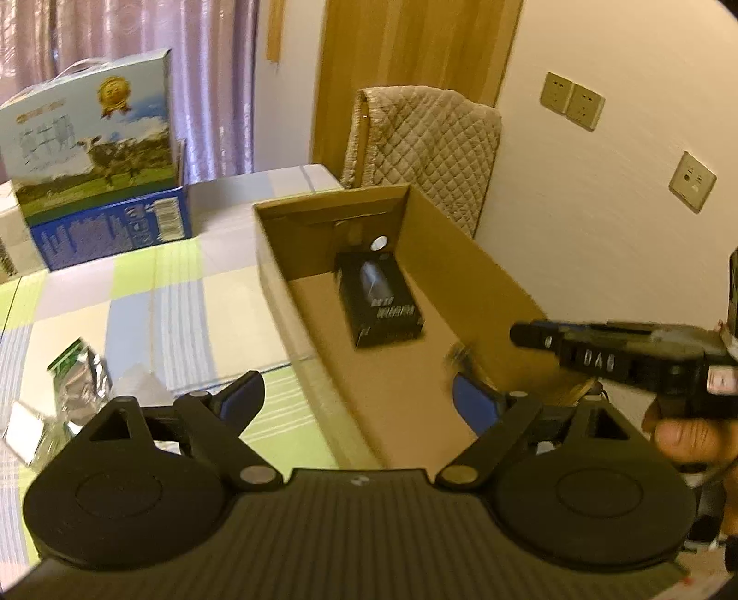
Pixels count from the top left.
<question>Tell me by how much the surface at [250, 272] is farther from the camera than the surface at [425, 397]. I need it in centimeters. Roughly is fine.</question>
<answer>10 centimetres</answer>
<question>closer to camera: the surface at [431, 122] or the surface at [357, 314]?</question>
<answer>The surface at [357, 314]</answer>
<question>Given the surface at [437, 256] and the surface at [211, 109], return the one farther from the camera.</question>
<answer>The surface at [211, 109]</answer>
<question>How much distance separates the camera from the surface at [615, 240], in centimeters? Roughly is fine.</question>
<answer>60 centimetres</answer>
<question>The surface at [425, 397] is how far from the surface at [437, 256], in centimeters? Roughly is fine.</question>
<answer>18 centimetres</answer>
